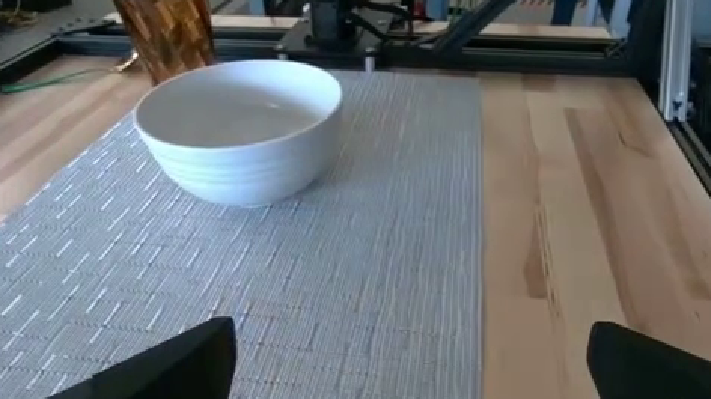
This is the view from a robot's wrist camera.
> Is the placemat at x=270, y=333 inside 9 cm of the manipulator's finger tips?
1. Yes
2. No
2
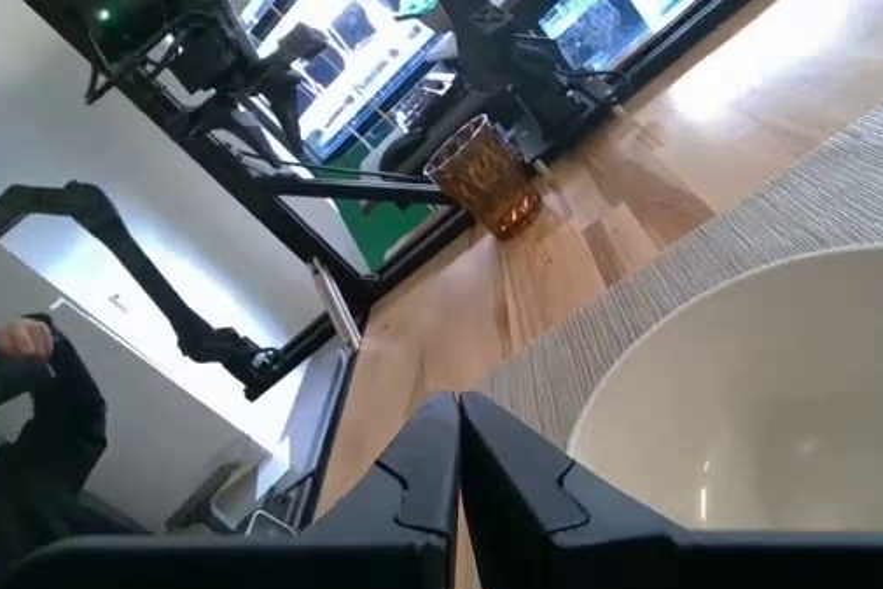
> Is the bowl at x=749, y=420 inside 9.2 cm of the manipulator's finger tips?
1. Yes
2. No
2
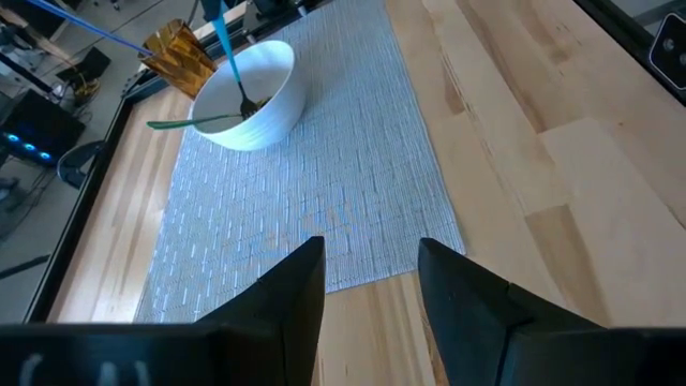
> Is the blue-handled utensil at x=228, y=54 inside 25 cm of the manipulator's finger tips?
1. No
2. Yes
1
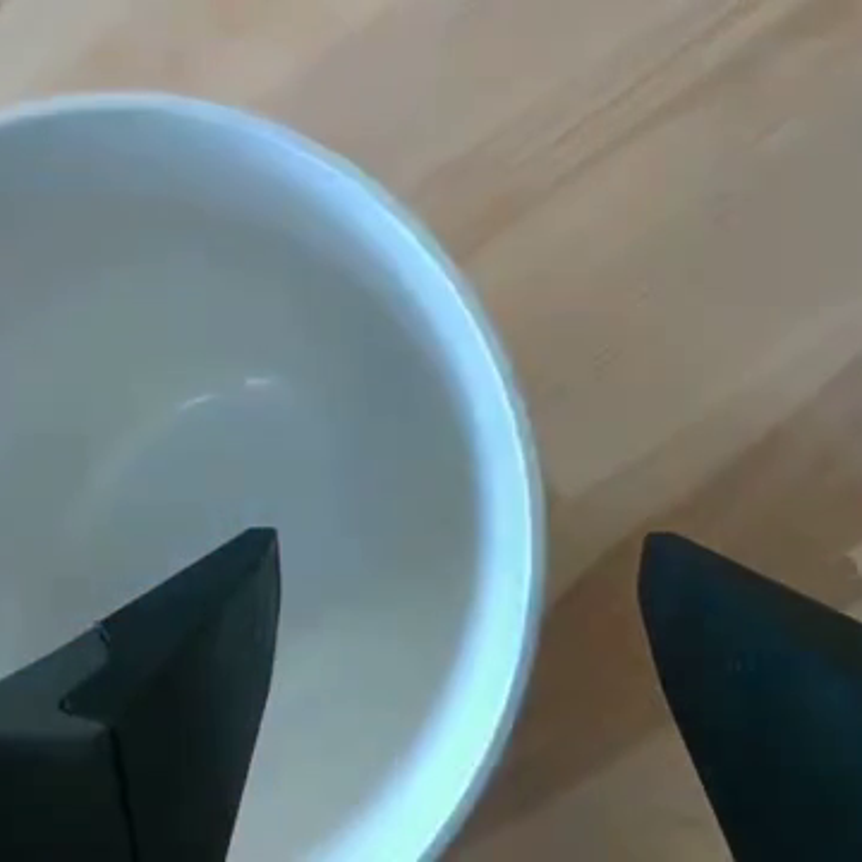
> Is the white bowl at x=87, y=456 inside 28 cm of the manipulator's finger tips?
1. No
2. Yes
2
